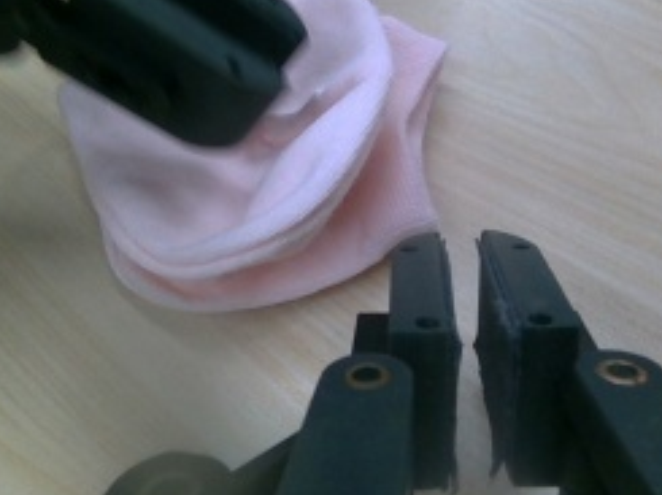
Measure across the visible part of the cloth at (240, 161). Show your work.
Actual size ≈ 10.1 cm
Endpoints: (106, 241), (438, 44)
Size in pixels = sqrt((438 - 106)^2 + (241 - 44)^2) = 386 px
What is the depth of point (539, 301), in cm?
7.3
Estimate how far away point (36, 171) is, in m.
0.17
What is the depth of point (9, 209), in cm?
15.7
